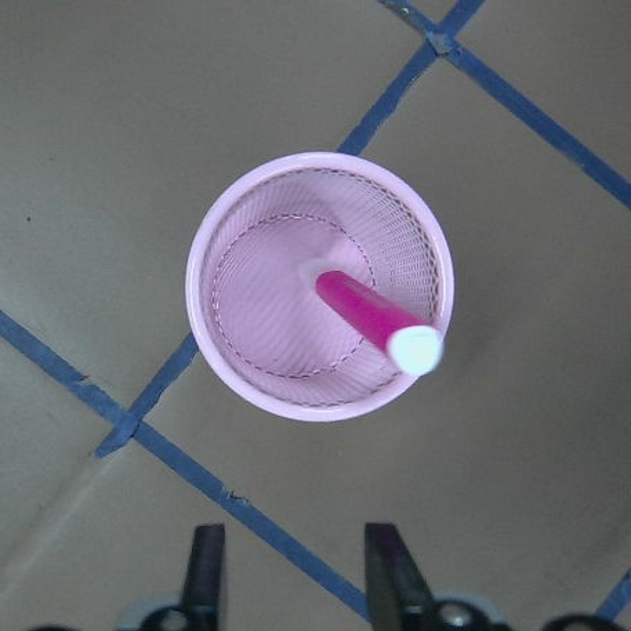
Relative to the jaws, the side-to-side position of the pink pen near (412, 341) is four centimetres to the right.
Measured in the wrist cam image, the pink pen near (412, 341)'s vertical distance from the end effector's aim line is five centimetres up.
